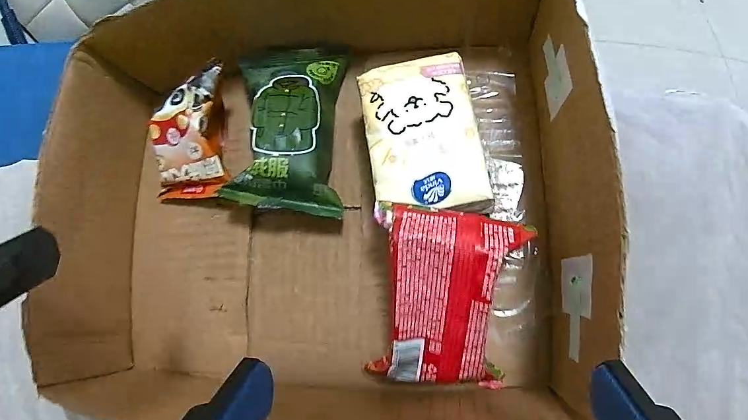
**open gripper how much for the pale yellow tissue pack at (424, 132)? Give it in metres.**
It measures about 0.055 metres.

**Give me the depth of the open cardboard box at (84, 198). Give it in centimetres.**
19.6 centimetres from the camera.

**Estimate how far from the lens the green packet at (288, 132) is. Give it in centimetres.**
The camera is 20.7 centimetres from the green packet at (288, 132).

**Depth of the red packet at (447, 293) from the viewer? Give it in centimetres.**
Approximately 18.1 centimetres.

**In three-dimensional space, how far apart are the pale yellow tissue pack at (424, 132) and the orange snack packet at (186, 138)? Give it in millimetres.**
146 millimetres or so.

